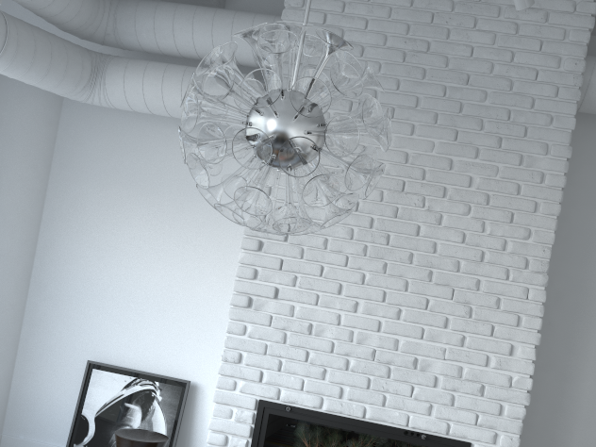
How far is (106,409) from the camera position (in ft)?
17.2

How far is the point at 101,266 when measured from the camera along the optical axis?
17.8 feet

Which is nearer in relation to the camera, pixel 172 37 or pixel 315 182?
pixel 315 182

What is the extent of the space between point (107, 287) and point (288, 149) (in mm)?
3694

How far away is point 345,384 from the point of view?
4.42 m

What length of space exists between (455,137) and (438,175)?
22cm

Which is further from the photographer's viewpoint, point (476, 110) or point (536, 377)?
point (536, 377)

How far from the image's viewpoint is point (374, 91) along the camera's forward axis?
14.8 feet

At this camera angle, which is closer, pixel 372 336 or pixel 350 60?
pixel 350 60

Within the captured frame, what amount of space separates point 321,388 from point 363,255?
2.45ft

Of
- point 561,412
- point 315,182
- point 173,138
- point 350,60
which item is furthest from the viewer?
point 173,138

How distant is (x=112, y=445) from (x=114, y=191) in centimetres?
159

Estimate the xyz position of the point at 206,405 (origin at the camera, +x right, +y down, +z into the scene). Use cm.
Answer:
(-56, 113, 520)

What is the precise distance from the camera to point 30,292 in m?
5.54

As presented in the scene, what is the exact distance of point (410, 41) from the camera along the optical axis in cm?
449

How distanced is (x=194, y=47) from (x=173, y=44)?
0.42 feet

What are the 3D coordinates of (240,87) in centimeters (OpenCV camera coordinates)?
(-14, -34, 213)

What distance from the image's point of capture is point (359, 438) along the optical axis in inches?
173

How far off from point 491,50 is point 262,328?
193cm

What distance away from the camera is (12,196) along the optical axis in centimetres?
540

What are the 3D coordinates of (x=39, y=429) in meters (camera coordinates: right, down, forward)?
(-1.65, 1.32, 5.44)

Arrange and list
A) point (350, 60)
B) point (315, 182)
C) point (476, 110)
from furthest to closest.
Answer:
1. point (476, 110)
2. point (350, 60)
3. point (315, 182)

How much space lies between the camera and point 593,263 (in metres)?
4.74
